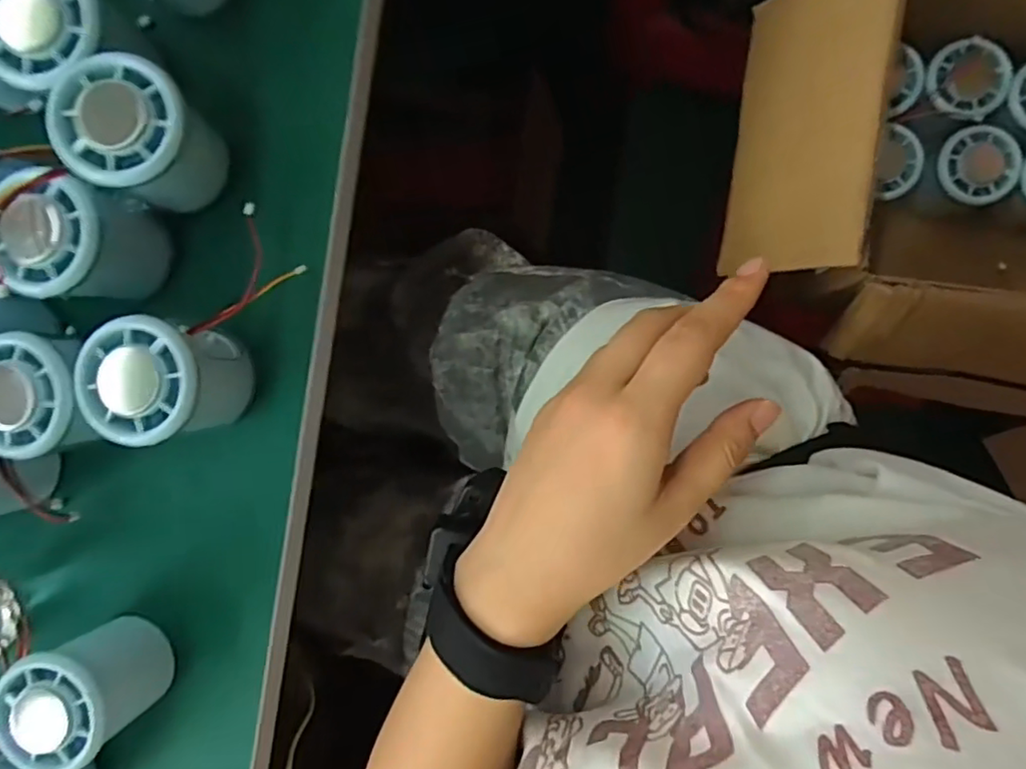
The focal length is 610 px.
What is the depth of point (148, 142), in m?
0.261
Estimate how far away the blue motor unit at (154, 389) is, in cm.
29.1
